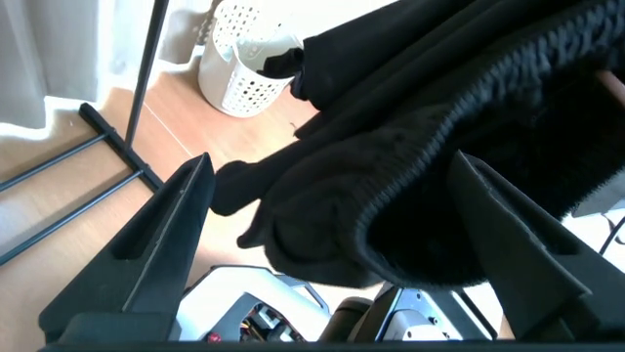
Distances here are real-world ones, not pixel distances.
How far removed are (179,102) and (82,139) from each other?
36.2 cm

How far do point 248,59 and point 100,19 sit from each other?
67.5 centimetres

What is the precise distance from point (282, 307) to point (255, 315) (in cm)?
7.8

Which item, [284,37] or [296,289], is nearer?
[296,289]

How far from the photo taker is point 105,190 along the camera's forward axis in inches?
38.88

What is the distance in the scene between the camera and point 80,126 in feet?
3.361

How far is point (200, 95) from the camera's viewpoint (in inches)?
51.66

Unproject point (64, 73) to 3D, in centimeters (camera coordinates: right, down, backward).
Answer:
(-69.5, -29.3, -89.2)

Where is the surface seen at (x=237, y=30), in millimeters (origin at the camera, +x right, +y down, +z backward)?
(-289, -585, -1265)

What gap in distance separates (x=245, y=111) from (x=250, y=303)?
0.770 meters

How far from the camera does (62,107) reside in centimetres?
100.3

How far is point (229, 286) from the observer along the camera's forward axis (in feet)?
2.722

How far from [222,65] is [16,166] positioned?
674mm

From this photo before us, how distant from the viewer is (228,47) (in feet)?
4.301

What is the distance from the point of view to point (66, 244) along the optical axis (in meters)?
0.883

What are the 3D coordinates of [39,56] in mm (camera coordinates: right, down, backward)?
(-697, -312, -810)

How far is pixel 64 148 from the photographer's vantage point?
0.978 m

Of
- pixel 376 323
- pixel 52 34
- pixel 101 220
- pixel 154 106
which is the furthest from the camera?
pixel 154 106

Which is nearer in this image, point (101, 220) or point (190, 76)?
point (101, 220)

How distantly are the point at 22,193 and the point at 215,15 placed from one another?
79.3 cm

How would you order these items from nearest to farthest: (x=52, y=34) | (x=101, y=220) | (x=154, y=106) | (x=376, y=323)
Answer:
1. (x=376, y=323)
2. (x=52, y=34)
3. (x=101, y=220)
4. (x=154, y=106)

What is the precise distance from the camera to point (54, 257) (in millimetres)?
858

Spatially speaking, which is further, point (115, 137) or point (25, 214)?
point (115, 137)
